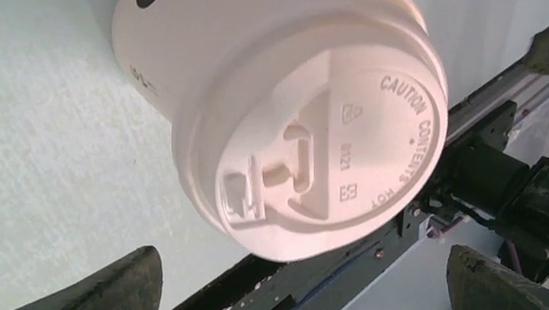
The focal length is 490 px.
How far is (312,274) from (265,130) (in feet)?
0.99

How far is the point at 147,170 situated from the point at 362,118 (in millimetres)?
145

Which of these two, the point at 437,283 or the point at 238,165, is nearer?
the point at 238,165

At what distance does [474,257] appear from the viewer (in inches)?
4.80

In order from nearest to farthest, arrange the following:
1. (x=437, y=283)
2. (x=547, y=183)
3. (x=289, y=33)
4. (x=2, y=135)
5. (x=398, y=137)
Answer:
(x=289, y=33) → (x=398, y=137) → (x=2, y=135) → (x=547, y=183) → (x=437, y=283)

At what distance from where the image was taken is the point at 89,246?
0.829 feet

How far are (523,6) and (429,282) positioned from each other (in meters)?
0.35

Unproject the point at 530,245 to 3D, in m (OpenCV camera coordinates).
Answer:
(0.231, 0.082, 0.420)

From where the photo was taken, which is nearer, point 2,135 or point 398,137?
point 398,137

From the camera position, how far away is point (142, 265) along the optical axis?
5.14 inches

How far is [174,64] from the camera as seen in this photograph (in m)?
0.16

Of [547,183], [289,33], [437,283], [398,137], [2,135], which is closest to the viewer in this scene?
[289,33]

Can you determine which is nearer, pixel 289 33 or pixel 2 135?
pixel 289 33

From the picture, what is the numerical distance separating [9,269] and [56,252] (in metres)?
0.02

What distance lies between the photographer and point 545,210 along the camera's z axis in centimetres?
40.5

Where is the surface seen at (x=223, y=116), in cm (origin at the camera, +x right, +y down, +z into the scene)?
(-1.3, -1.0, 13.1)

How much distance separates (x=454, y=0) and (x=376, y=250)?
0.23 meters

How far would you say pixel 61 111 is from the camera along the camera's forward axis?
215mm

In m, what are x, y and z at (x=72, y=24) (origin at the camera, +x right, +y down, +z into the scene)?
(-0.080, -0.051, 0.203)

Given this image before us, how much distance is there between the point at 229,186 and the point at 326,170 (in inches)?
1.24

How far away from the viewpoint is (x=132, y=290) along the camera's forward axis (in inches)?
4.84

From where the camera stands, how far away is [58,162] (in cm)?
22.3

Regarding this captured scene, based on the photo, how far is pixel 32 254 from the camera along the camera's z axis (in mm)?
233
